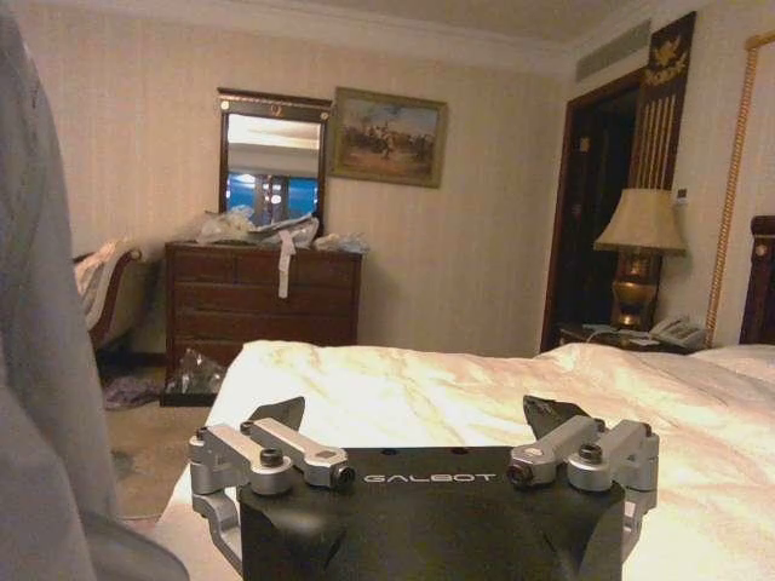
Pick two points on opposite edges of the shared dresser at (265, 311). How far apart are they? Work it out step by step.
Physical size: about 116.7 cm
Edge pixels: (166, 311), (357, 311)
Size in the image = 357 - 166 = 191 px
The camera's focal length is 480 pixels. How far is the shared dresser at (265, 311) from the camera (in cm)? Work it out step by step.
Distance = focal length * physical size / size in the image = 480 * 116.7 / 191 = 293.3 cm
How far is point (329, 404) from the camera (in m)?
1.08
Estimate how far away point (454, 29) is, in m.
3.46
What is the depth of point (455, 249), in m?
3.71
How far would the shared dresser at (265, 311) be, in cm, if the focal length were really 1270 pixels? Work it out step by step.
Distance = focal length * physical size / size in the image = 1270 * 116.7 / 191 = 776.0 cm
